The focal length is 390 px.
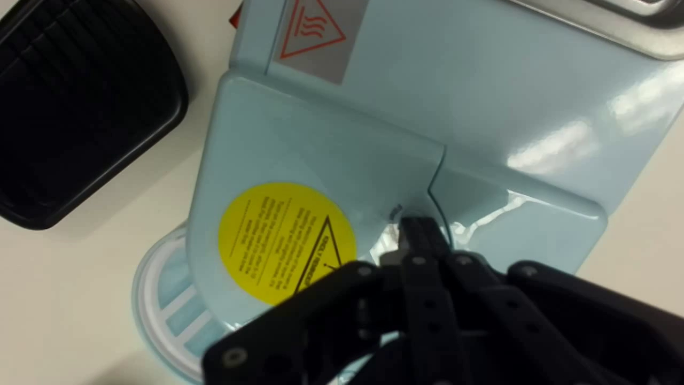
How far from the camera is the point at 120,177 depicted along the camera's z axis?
39.6 cm

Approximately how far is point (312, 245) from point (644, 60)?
0.492 feet

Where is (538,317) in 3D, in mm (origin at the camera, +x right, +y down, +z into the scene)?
(46, 29, 93)

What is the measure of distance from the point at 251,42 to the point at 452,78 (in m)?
0.081

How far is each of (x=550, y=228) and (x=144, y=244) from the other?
15.57 inches

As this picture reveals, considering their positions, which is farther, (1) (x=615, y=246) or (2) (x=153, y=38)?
(1) (x=615, y=246)

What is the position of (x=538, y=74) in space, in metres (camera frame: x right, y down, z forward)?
(0.076, -0.046, 0.153)

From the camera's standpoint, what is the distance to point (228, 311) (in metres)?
0.193

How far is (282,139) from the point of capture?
6.37 inches

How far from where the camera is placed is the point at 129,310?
17.72 inches

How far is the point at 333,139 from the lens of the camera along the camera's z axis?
16.0 centimetres

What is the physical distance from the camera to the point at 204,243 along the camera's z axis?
0.182 metres

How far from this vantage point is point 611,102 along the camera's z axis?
0.154 meters

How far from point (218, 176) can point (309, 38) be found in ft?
0.226

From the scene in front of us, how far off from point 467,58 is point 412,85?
0.075 feet

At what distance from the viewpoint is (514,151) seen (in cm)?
16.3

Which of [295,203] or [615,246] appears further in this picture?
[615,246]

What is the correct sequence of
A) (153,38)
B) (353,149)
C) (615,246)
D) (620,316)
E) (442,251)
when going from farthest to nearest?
(615,246)
(153,38)
(353,149)
(442,251)
(620,316)

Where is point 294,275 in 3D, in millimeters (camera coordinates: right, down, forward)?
(-23, 38, 182)

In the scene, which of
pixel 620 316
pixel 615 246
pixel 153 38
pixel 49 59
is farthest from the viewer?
pixel 615 246

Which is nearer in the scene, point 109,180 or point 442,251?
point 442,251

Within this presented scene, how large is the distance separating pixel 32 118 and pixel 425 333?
44.2 cm

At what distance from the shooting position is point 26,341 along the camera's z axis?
47.3cm
